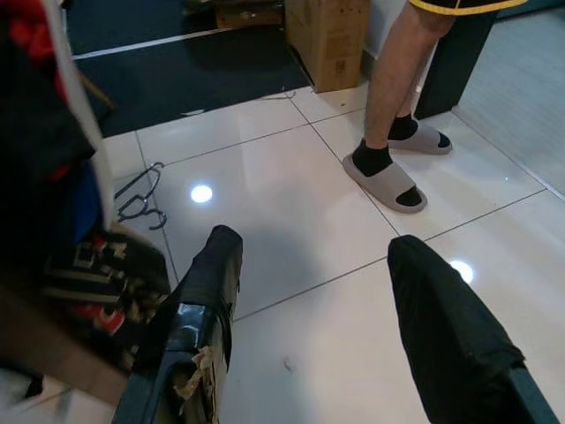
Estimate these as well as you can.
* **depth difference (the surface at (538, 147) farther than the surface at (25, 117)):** 97.2 cm
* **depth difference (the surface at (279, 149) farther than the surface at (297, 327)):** 40.2 cm
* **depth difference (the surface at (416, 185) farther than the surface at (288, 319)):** 26.7 cm
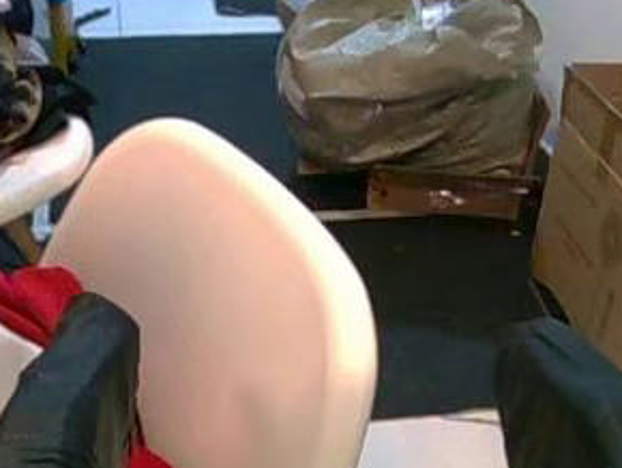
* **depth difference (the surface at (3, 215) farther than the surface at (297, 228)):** 75.6 cm
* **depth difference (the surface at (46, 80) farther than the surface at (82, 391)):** 109.4 cm
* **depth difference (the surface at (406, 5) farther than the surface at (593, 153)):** 27.8 cm
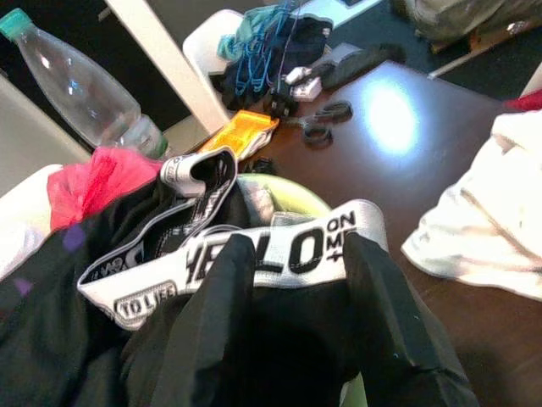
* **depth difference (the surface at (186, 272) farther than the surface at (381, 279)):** 6.2 cm
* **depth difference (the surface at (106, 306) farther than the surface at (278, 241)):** 3.3 cm
